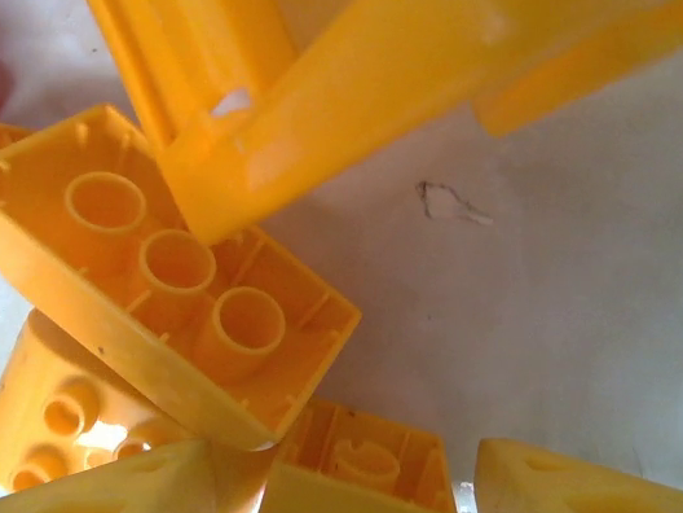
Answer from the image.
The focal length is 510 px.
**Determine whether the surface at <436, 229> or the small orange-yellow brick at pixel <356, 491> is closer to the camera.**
the small orange-yellow brick at pixel <356, 491>

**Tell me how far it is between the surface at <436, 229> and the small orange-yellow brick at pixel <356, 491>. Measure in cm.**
5.3 cm

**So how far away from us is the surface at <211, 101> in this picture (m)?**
0.067 m

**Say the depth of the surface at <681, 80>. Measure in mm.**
99 mm

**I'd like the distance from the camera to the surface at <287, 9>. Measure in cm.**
10.3 cm

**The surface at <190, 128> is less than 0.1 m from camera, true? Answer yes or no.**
yes

